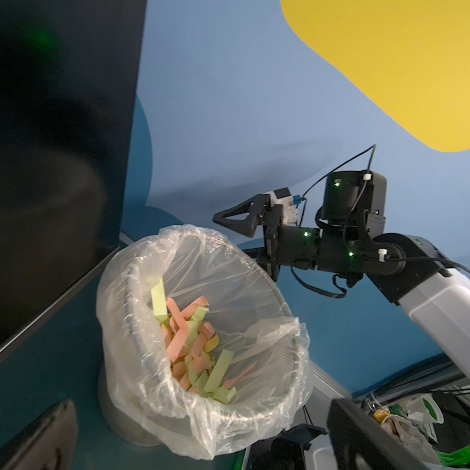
Q: Approach-axis distance from fingertips to the wastebasket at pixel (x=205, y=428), please. Answer in a sentence.
A: The remaining forward travel before the fingers are even with the wastebasket is 89 mm.
Q: Along the gripper frame's vertical axis, how far is the wastebasket from where the gripper points? Answer in a sentence.
A: For the arm to point straight at the wastebasket, its up/down shift in the gripper's own frame is 166 mm down.
Q: My fingers vs the pale green sticky note at pixel (x=225, y=358): how far apart, left to right? Answer in a sentence.
A: The horizontal offset in the image from the tool tip to the pale green sticky note at pixel (x=225, y=358) is 36 mm right.
Q: left/right distance from the fingertips to the pink sticky note at pixel (x=178, y=341)
Answer in a sentence.
A: In the left-right direction, the pink sticky note at pixel (x=178, y=341) is displaced from the claw by 44 mm left.
